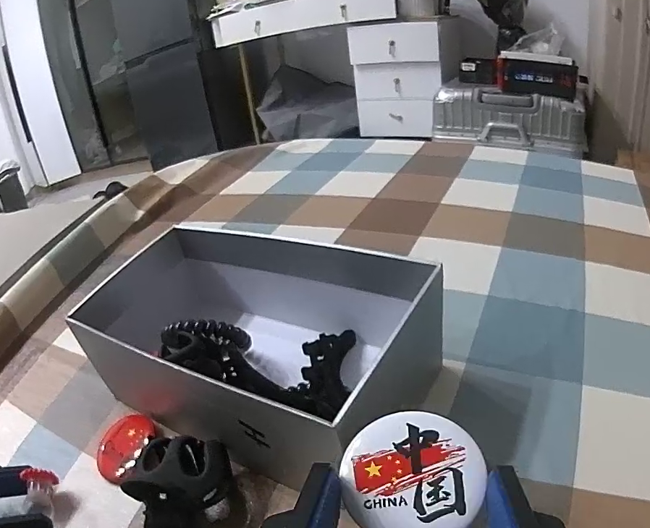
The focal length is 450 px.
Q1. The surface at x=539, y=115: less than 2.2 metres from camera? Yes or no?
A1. Yes

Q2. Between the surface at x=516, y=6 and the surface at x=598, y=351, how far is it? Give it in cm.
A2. 171.8 centimetres or so.

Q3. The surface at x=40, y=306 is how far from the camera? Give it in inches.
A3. The surface at x=40, y=306 sits about 14.7 inches away.

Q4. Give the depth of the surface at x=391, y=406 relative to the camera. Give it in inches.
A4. Around 6.6 inches.

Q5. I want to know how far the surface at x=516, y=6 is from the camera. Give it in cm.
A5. 142.9 centimetres from the camera.

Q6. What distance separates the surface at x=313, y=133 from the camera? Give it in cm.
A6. I'd say 188.8 centimetres.

